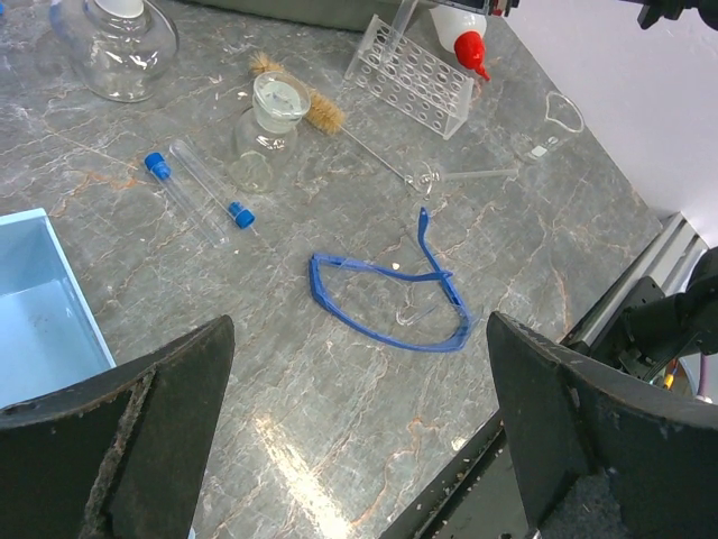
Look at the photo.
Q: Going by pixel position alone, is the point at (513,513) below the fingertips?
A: yes
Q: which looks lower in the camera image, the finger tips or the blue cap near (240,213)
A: the finger tips
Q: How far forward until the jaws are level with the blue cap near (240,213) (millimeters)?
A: 160 millimeters
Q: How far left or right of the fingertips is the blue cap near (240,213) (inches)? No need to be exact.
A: 4 inches to the left
